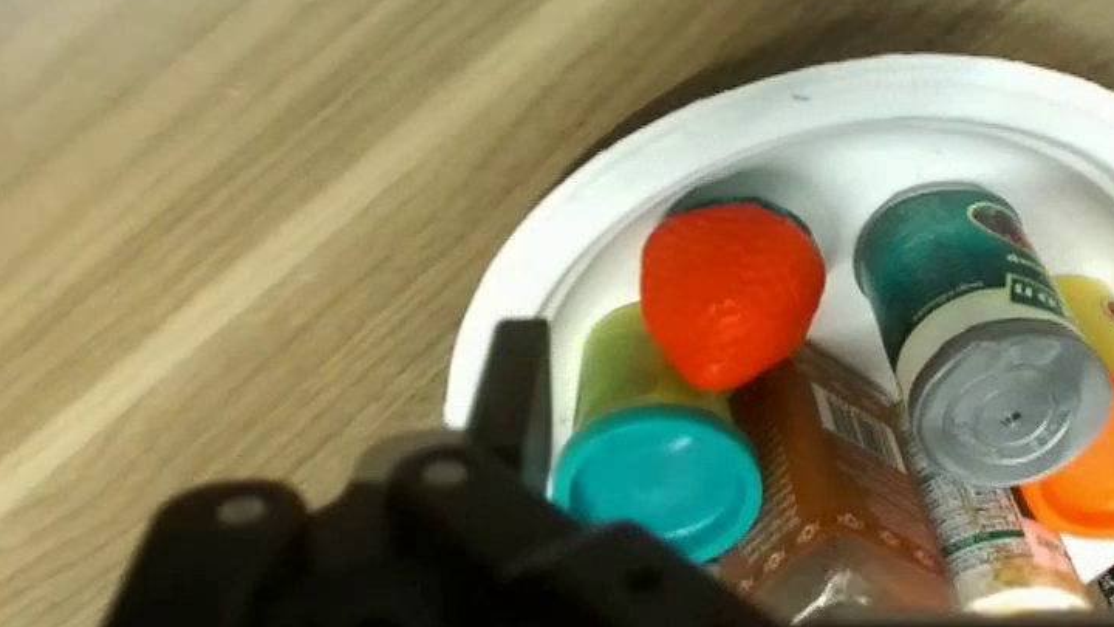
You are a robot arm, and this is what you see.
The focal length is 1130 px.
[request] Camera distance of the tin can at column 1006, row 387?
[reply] 23.9 cm.
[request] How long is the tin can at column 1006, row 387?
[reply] 7.6 cm.
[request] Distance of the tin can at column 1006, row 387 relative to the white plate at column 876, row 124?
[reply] 6.8 cm.
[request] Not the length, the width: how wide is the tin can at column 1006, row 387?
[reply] 4.0 cm.
